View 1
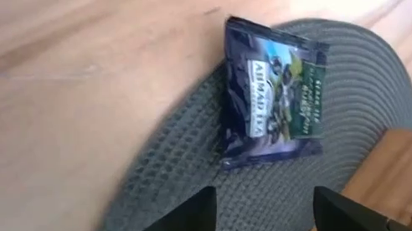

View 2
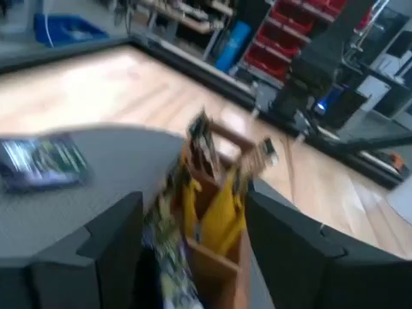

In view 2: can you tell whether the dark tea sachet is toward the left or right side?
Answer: left
